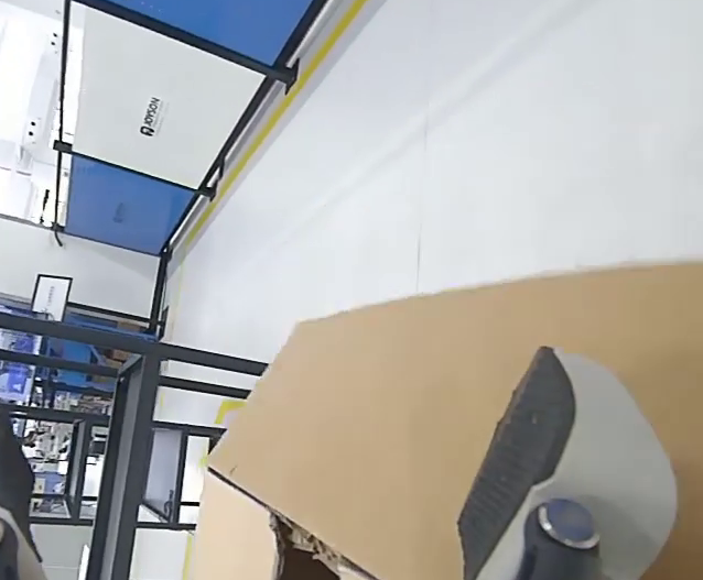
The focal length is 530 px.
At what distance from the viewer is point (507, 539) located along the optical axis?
82 mm

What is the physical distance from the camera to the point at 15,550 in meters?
0.070

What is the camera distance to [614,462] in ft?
0.278

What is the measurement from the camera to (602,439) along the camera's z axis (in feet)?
0.283

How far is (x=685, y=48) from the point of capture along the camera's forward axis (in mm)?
1027

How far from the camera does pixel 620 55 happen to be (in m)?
1.153
